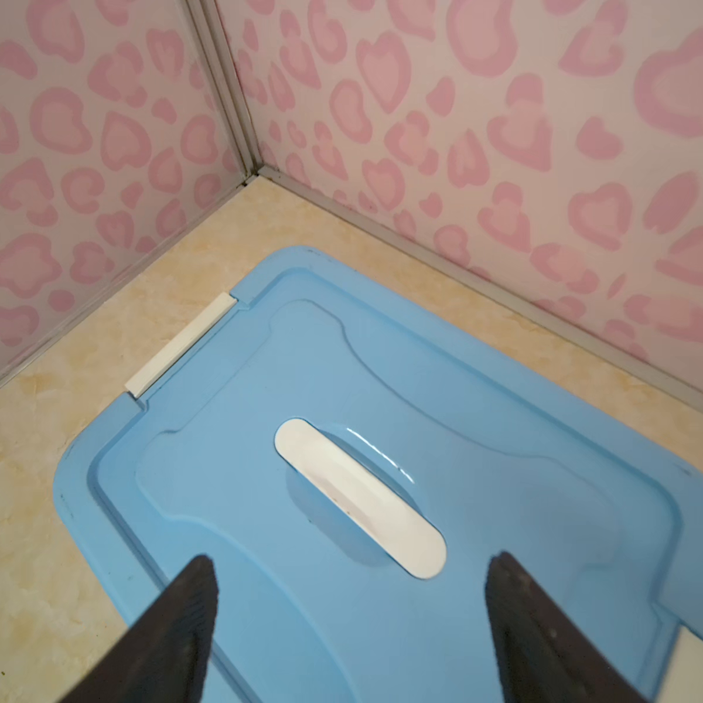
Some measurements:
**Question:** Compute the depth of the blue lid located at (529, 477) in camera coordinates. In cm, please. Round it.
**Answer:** 21 centimetres.

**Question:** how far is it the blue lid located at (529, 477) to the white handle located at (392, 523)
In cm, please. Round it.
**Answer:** 8 centimetres.

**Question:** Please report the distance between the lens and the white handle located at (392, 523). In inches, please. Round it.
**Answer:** 8 inches.

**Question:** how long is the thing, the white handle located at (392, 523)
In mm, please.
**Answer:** 116 millimetres.

